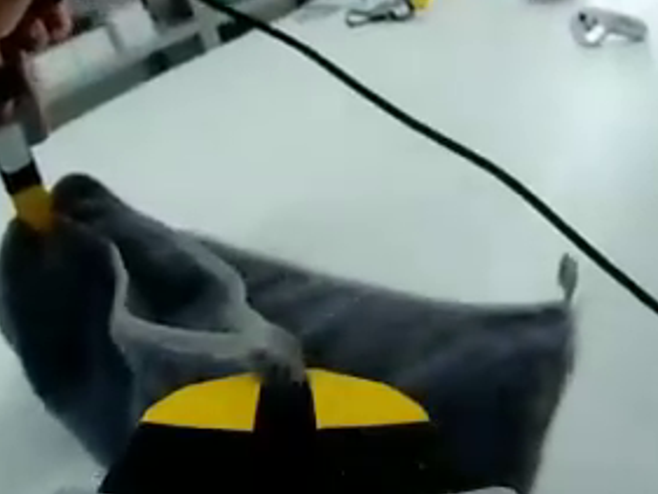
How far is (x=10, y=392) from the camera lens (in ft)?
1.044

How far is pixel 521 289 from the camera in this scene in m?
0.306

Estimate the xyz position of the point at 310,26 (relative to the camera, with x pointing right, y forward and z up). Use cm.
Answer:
(-4.3, 122.0, 57.8)

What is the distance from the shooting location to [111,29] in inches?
91.03

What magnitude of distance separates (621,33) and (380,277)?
0.583 metres

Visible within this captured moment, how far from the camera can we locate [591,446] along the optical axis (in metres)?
0.204

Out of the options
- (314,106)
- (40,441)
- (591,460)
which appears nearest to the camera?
(591,460)

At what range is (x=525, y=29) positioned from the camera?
0.765 m

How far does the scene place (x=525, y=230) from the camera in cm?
35.2

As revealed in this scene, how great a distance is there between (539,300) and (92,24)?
2.941 metres

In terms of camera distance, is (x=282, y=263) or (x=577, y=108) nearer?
(x=282, y=263)

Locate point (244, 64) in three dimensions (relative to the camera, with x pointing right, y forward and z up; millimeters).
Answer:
(-185, 1033, 402)

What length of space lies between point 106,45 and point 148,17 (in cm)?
32.4

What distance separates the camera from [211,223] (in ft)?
1.551

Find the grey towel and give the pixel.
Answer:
(293, 345)

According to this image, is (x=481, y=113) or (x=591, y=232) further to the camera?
(x=481, y=113)

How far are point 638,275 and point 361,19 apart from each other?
3.282 ft

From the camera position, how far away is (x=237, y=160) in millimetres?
593
